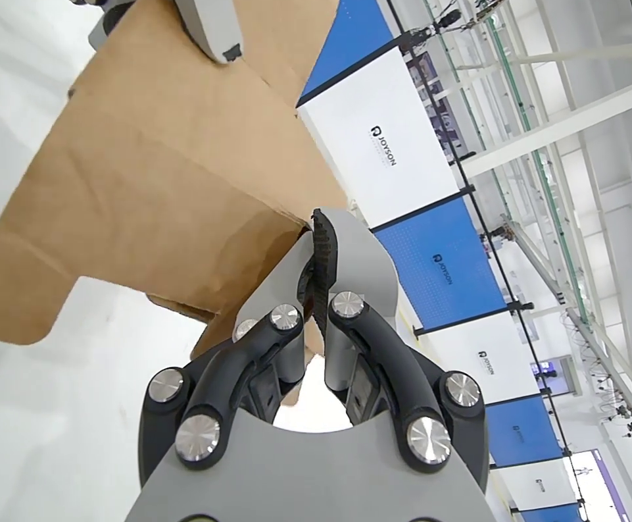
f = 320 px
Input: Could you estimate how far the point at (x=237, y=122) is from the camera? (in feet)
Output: 0.4ft
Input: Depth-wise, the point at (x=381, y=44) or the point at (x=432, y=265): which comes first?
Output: the point at (x=381, y=44)
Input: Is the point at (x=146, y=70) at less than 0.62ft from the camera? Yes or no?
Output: yes
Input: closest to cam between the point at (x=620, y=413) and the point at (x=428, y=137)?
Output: the point at (x=428, y=137)
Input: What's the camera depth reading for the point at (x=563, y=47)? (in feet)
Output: 11.4ft
